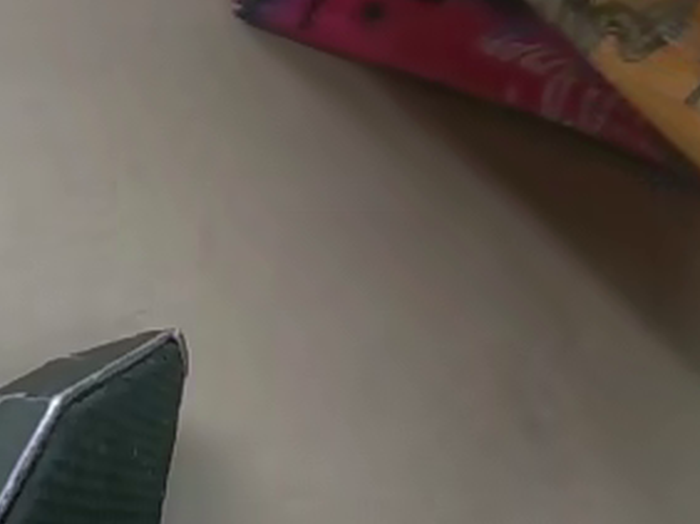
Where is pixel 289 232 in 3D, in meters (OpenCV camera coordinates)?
(-0.008, -0.004, 0.129)

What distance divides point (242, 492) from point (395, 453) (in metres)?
0.022

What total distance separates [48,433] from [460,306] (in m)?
0.075

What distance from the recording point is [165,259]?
0.383 ft

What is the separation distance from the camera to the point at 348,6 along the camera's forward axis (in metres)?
0.144

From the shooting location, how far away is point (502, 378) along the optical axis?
0.135 meters

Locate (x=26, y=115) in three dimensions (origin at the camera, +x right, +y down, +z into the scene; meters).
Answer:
(-0.037, -0.017, 0.118)

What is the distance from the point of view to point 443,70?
0.155m

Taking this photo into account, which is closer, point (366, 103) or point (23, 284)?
point (23, 284)

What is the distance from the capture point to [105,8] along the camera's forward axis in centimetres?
13.3

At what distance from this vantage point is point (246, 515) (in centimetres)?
10.4

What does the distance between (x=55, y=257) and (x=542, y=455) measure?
0.220ft

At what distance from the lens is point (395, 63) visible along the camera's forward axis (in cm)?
15.4

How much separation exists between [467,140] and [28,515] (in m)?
0.109

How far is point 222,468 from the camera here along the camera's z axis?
0.105 m

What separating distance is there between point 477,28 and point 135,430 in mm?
88

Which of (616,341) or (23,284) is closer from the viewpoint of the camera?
(23,284)

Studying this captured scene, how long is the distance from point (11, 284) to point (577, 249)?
0.301ft

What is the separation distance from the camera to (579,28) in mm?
127

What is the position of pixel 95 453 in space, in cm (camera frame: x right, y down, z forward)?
(-2.0, 1.5, 7.9)
